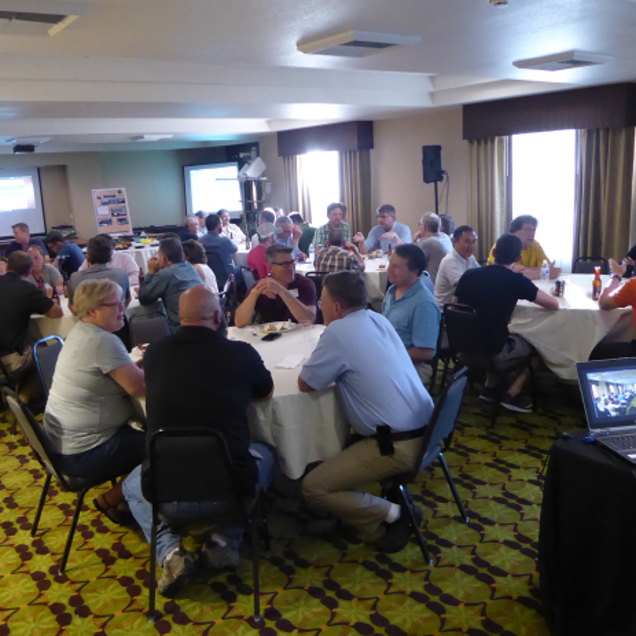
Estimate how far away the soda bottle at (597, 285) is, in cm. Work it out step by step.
Edges: (597, 266), (596, 300)
Real size ≈ 24.7 cm
Size in pixels = sqrt((597 - 596)^2 + (300 - 266)^2) = 34 px
Focal length ≈ 650 px
Distance from the camera = focal length * real size / size in pixels = 650 * 24.7 / 34 = 472.2 cm
